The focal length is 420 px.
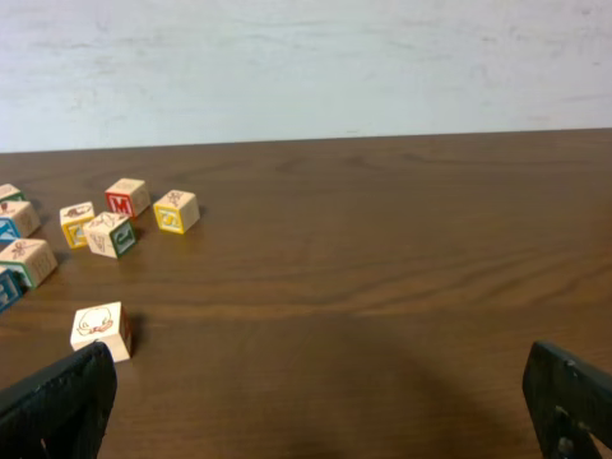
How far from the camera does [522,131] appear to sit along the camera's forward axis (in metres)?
0.614

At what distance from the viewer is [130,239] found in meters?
0.393

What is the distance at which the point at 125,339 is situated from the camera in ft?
0.948

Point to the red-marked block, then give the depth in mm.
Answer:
(128, 198), 424 mm

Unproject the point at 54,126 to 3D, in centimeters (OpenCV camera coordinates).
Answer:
(-35.2, -14.4, 57.8)

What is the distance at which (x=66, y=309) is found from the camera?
0.333 meters

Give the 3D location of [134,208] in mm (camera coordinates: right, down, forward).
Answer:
(-179, -22, 433)

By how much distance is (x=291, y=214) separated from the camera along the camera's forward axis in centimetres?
43.8

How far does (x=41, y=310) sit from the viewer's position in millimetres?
333

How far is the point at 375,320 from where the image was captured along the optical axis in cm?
31.3

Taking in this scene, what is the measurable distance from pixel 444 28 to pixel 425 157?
16.7 cm

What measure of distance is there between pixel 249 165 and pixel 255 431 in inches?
14.27

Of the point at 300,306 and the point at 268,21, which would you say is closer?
the point at 300,306

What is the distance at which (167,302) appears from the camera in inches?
13.24

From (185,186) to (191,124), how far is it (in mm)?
133

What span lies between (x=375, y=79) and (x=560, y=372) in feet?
1.759

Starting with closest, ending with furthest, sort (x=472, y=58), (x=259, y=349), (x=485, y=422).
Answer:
(x=485, y=422) < (x=259, y=349) < (x=472, y=58)

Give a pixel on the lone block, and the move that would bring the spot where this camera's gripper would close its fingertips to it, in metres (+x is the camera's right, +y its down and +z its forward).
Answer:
(101, 328), offset (-0.137, 0.031, 0.181)

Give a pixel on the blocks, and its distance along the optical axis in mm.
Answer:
(110, 235), 369 mm

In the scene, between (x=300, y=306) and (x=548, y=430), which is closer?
(x=548, y=430)
